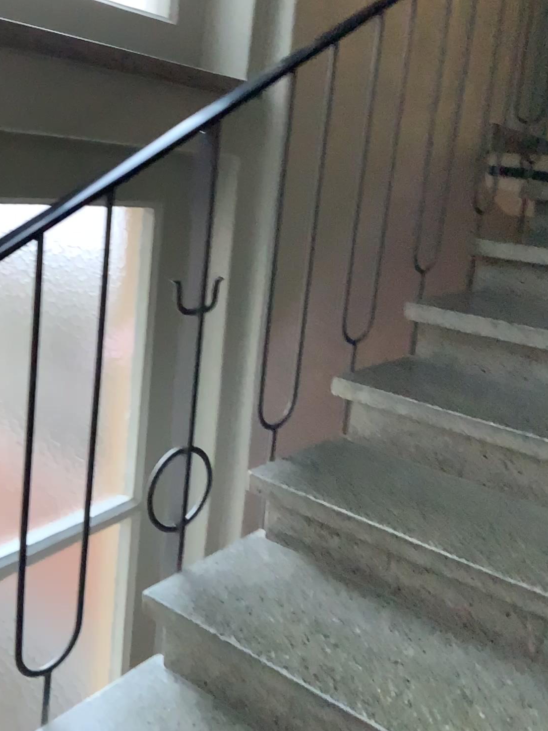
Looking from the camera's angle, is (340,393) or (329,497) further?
(340,393)

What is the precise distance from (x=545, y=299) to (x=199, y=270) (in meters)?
1.13

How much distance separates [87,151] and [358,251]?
100 centimetres

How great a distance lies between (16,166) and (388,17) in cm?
138

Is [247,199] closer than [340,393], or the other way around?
[340,393]

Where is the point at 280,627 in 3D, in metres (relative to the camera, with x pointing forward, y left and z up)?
(1.48, -0.01, -0.48)

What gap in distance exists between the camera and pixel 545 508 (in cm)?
170

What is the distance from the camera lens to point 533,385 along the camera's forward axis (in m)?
1.96

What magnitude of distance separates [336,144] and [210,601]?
1.31m

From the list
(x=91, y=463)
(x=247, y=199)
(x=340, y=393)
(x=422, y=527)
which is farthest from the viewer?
(x=247, y=199)

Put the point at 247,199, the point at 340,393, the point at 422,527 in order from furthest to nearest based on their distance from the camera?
the point at 247,199, the point at 340,393, the point at 422,527

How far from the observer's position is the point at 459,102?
2.62 meters

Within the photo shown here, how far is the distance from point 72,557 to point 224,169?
3.41 ft

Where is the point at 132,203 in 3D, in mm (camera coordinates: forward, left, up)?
(1980, 360, 410)

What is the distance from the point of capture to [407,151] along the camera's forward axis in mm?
2566

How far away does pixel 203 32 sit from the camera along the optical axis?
2029mm

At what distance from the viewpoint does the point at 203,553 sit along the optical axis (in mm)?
2220

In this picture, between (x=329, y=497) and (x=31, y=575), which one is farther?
(x=329, y=497)

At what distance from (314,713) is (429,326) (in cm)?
110

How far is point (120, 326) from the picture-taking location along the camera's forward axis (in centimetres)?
207

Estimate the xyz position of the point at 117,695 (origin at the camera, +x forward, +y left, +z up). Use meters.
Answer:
(1.51, 0.30, -0.62)

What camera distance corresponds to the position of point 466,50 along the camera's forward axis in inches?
106

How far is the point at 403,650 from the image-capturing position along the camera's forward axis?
1.46 metres
